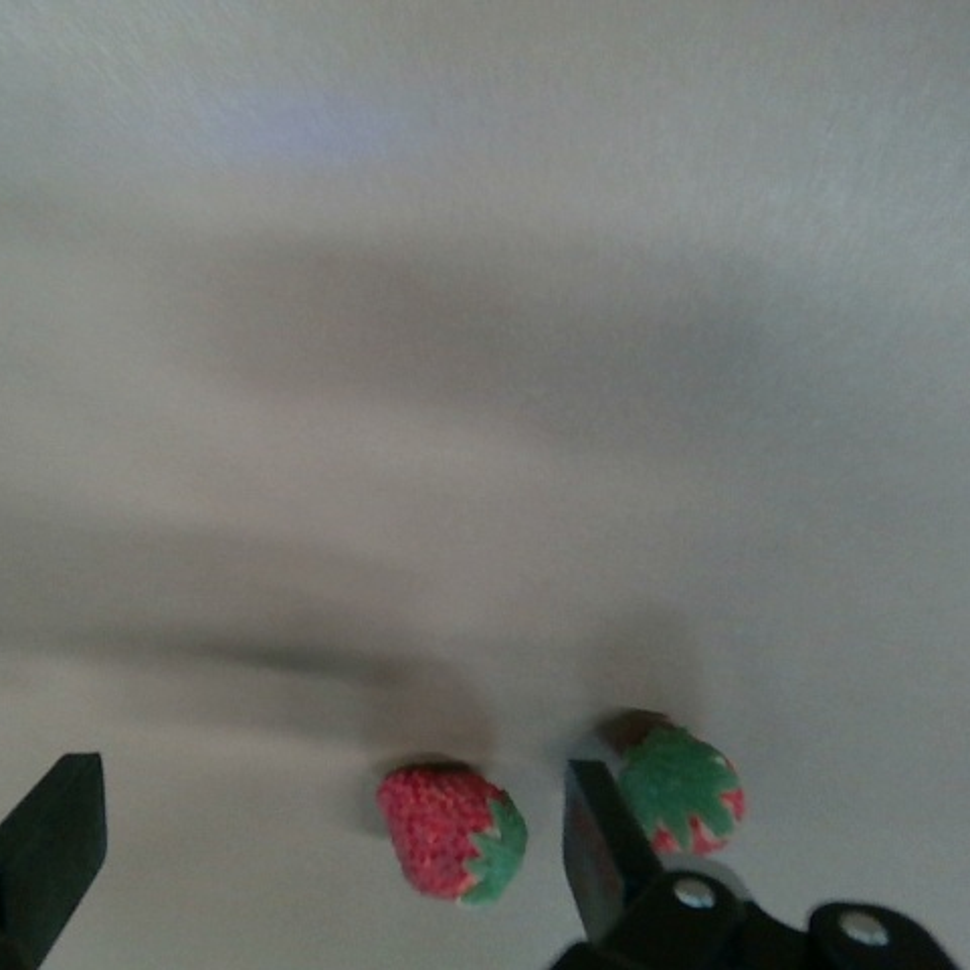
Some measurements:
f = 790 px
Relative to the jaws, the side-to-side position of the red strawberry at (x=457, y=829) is 2.7 cm right.
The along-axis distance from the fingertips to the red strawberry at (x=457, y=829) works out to 2.6 cm.
